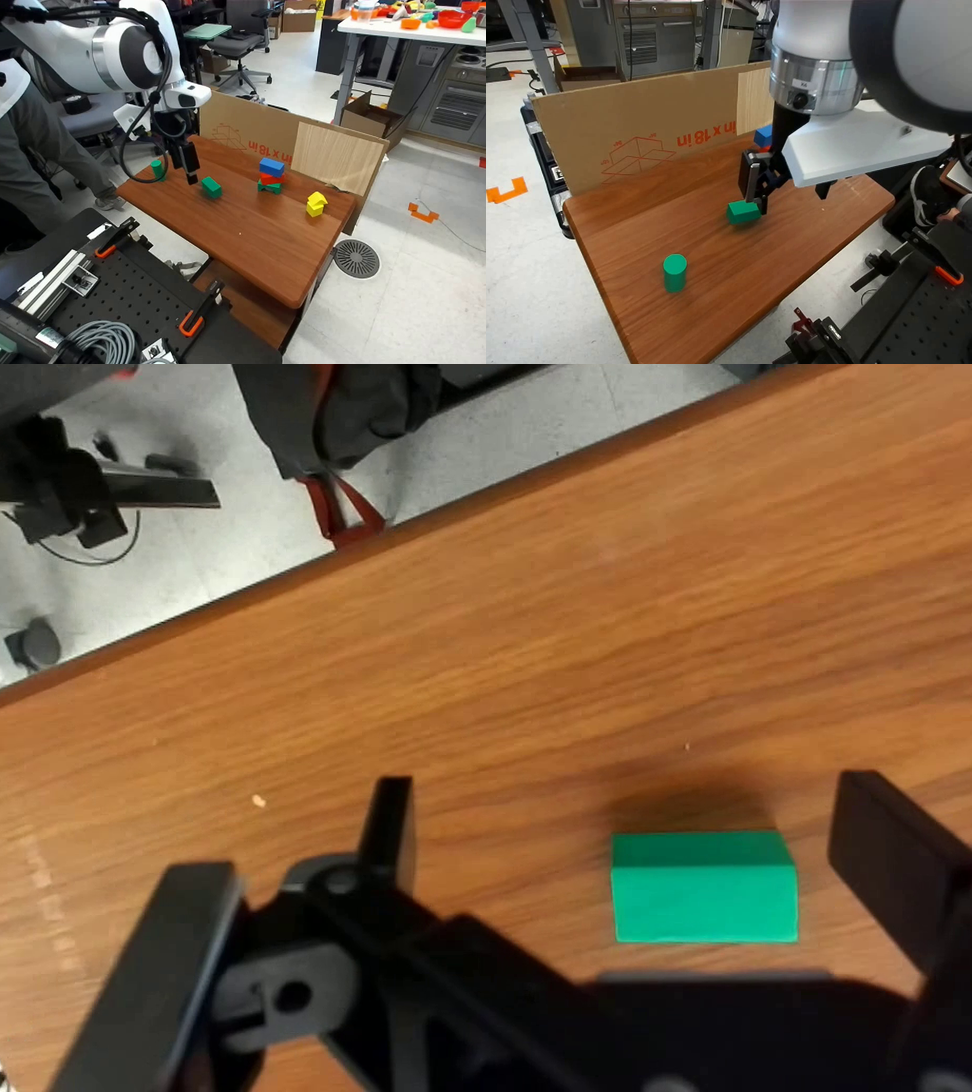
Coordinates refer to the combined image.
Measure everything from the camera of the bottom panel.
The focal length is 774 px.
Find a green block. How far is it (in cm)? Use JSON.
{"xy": [707, 903], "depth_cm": 26.3}
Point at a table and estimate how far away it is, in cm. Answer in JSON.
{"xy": [499, 680], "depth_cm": 28.1}
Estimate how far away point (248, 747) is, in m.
0.306
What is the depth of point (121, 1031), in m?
0.083
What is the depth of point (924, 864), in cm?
12.8
